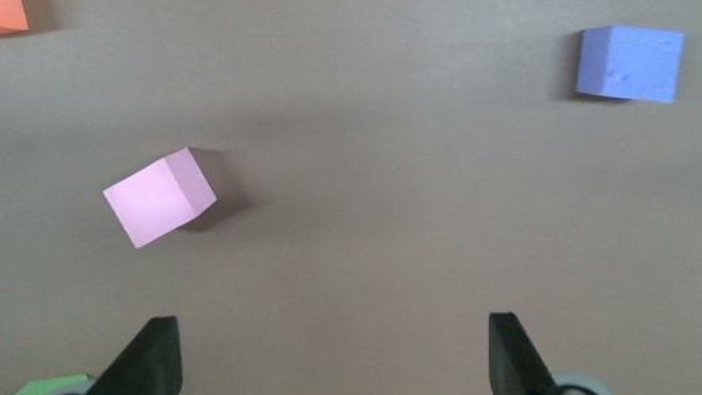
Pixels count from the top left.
(1) wondering how long the pink block @ (170,192) is
Use inches.
Solution: 3.2
(2) Width across the pink block @ (170,192), please. Use inches.
Solution: 2.3
(3) For a 1.3 inches opening, is the light blue block @ (629,63) narrow enough? (yes/no)
Solution: No
(4) Straight-line distance, the light blue block @ (629,63) to the pink block @ (170,192), in inches?
Solution: 15.8
(5) the depth at the pink block @ (170,192), in inches?
Solution: 17.8
